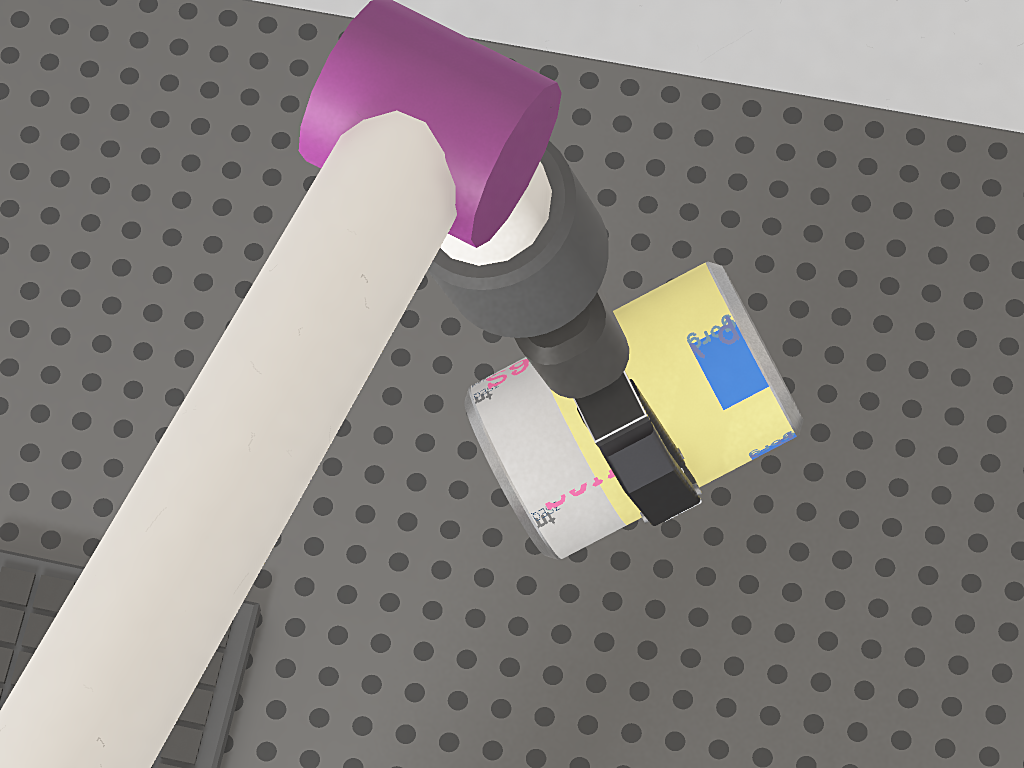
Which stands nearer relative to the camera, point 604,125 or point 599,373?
point 599,373

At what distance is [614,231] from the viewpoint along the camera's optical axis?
5.849 ft

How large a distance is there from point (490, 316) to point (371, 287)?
0.488 ft

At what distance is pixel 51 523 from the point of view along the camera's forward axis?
1728 millimetres

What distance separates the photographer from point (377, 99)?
108.8 centimetres

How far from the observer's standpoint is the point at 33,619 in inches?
66.64

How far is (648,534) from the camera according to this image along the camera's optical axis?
5.655ft

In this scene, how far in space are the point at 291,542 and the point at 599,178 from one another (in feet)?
0.78

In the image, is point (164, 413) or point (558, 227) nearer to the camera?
point (558, 227)

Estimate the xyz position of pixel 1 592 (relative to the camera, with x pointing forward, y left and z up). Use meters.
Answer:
(1.698, 0.236, -0.097)

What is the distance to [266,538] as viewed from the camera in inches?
39.86

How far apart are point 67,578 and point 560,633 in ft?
0.76

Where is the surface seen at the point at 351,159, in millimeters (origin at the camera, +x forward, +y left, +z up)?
(1078, 47, 66)

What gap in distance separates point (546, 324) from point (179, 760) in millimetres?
523

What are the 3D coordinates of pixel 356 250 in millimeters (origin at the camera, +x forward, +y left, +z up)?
(1055, 45, 38)

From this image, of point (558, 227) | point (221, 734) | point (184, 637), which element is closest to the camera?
point (184, 637)

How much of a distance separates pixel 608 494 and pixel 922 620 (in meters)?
0.39

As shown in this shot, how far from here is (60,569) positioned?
1705mm

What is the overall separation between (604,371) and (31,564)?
53.8cm

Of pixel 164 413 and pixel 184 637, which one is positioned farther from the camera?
pixel 164 413

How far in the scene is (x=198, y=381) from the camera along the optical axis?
3.397 feet

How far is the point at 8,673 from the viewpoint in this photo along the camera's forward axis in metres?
1.69

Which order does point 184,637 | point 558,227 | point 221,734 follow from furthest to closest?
point 221,734 > point 558,227 > point 184,637
